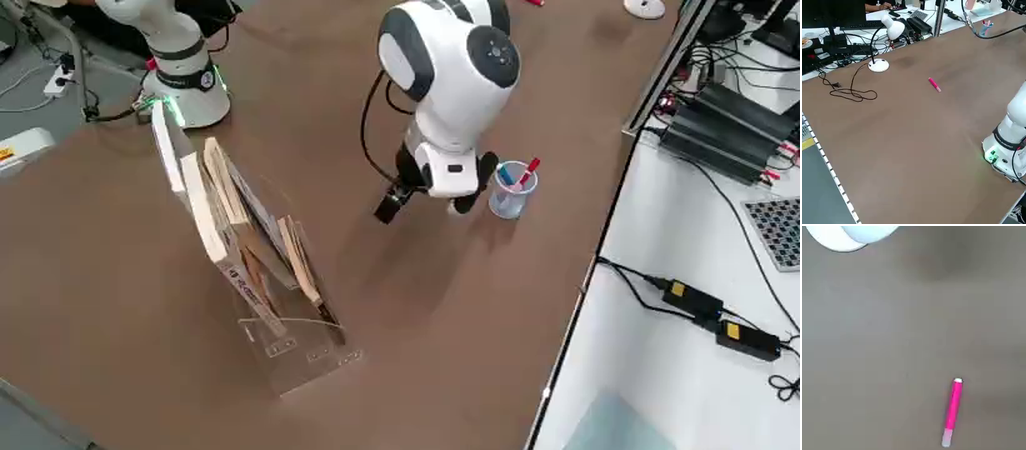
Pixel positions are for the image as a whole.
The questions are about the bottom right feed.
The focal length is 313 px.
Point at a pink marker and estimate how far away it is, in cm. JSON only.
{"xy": [951, 413], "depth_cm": 58.0}
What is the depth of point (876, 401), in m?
0.589
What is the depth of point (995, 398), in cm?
58.8
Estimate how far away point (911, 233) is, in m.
0.548
